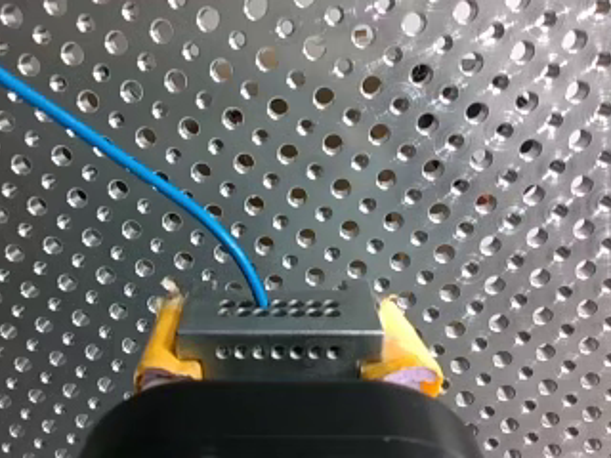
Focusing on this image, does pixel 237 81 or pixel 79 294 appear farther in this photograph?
pixel 79 294

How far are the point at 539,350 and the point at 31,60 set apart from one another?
0.270 m

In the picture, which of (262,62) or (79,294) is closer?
(262,62)

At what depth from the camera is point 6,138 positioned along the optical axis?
25.2 cm

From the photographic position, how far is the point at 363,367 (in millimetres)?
114

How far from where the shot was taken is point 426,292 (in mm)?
274

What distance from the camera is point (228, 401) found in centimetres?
8.0

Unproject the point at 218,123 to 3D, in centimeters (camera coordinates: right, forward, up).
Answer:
(-3.8, 24.9, 4.6)

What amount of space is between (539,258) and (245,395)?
21.9cm

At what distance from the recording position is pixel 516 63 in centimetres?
24.0

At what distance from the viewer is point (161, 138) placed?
25.1 cm

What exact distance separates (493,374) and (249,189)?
15.1 centimetres

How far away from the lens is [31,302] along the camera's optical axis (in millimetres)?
280

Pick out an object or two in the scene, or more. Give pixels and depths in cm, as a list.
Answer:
- black connector (281, 323): 11.3 cm

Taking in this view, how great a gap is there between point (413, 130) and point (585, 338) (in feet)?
0.434

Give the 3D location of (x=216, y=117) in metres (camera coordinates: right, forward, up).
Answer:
(-0.038, 0.248, 0.048)

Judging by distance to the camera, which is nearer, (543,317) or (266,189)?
(266,189)

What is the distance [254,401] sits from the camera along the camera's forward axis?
80 millimetres
